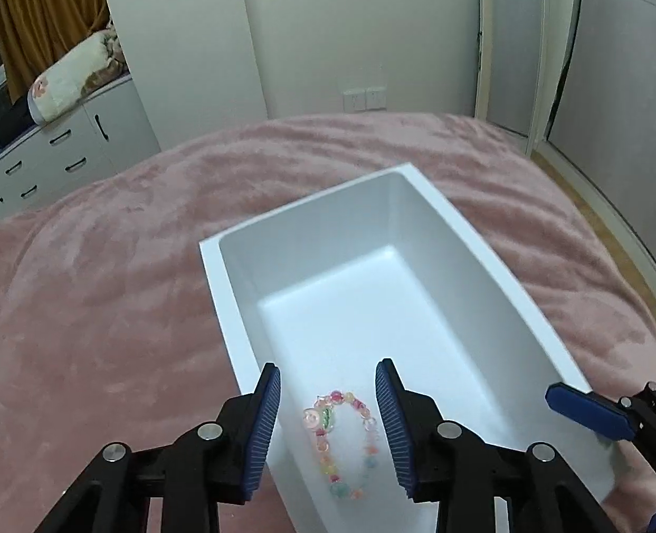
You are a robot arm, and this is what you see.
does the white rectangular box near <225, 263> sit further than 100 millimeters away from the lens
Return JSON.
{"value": true}
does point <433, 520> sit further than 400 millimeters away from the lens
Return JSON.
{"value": false}
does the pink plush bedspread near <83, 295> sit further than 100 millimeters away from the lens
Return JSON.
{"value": true}
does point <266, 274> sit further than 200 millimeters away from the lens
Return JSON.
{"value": true}
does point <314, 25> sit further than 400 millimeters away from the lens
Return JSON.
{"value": true}
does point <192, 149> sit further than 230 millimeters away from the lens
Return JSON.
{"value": true}
